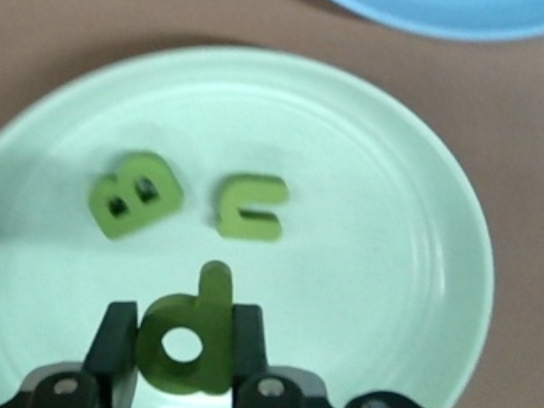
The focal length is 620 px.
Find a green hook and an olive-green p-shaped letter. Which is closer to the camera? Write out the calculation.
Green hook: pixel (250, 207), depth ≈ 22.6 cm
Olive-green p-shaped letter: pixel (194, 333), depth ≈ 15.7 cm
Compare the depths: 15.7 < 22.6
Closer: olive-green p-shaped letter
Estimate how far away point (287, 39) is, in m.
0.21
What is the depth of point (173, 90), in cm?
20.2
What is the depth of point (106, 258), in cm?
22.6
